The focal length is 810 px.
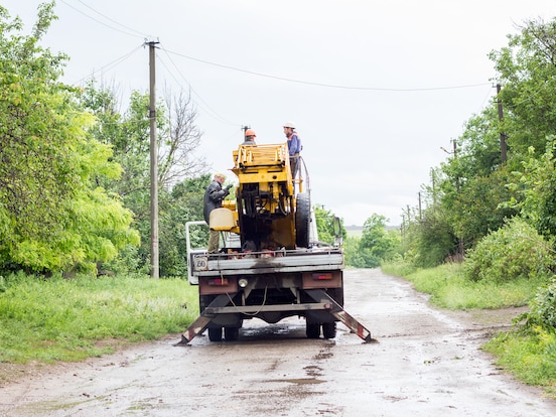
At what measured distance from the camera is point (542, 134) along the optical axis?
1178 inches

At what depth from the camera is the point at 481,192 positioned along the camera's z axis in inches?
1474

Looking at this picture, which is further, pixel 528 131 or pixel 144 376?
pixel 528 131

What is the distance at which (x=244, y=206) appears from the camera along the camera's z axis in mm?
14244

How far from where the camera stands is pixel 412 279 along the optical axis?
4795 centimetres

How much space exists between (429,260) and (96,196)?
31191 mm

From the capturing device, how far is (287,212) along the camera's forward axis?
14.3m

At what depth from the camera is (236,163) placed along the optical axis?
13777 mm

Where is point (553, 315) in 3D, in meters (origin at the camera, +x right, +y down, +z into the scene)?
(4.07, 1.59, 11.88)

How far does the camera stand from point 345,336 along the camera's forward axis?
605 inches

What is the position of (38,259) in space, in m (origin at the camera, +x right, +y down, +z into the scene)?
(-6.19, 1.32, 20.96)

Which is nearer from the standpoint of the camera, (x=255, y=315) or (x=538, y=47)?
(x=255, y=315)

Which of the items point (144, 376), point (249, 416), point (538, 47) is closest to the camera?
point (249, 416)

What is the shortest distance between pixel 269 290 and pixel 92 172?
11.7 m

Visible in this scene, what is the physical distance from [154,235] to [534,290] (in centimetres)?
1313

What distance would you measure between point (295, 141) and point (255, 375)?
5.68 meters

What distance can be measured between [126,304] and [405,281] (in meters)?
31.4

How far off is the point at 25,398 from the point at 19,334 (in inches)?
184

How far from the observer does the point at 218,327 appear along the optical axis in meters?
15.2

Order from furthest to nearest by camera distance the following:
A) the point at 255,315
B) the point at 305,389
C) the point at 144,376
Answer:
the point at 255,315 → the point at 144,376 → the point at 305,389

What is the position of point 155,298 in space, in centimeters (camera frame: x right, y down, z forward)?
(-340, 251, 2250)

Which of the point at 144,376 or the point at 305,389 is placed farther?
the point at 144,376

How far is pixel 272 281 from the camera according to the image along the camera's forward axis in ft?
46.4
